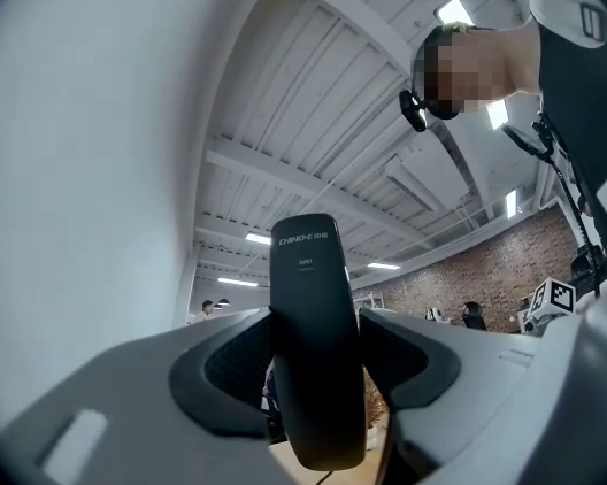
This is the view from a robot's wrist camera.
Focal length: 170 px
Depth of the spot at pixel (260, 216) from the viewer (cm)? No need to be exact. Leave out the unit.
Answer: 316
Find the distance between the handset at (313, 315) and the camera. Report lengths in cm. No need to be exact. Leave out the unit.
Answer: 10
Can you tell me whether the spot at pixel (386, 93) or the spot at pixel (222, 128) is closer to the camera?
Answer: spot at pixel (386, 93)
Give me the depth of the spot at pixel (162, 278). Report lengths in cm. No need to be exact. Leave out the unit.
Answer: 185
